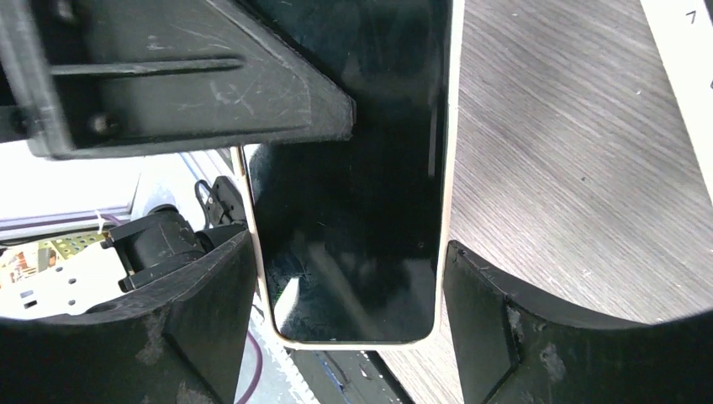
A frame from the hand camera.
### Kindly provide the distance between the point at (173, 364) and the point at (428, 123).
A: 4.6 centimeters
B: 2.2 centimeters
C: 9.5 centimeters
C: 9.5 centimeters

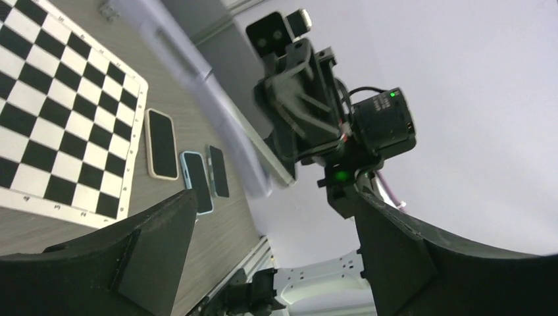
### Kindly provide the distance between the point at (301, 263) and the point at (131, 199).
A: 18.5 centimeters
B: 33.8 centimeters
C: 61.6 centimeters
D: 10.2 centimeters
C: 61.6 centimeters

